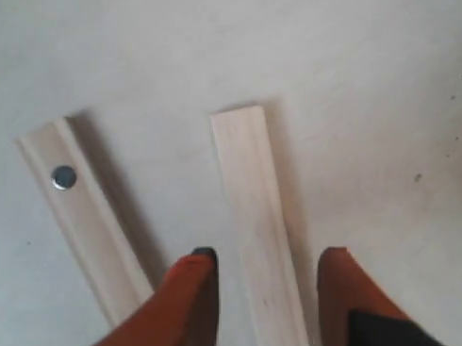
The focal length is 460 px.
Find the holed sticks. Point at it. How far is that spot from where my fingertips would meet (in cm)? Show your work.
Where the fingertips would meet: pixel (272, 281), depth ≈ 12.0 cm
Holed sticks: pixel (80, 207), depth ≈ 15.2 cm
Ahead = object depth - fingertip depth = 15.2 - 12.0 = 3.2 cm
Right of the fingertips ≈ -6.2 cm
Down from the fingertips ≈ -1.5 cm
Distance = √(ahead² + right² + down²) = √(3.2² + (-6.2)² + (-1.5)²) = 7.1 cm
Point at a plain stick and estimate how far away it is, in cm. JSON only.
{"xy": [254, 197], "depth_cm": 15.5}
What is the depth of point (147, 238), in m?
0.154
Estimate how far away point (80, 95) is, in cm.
15.2
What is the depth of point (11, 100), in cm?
15.1
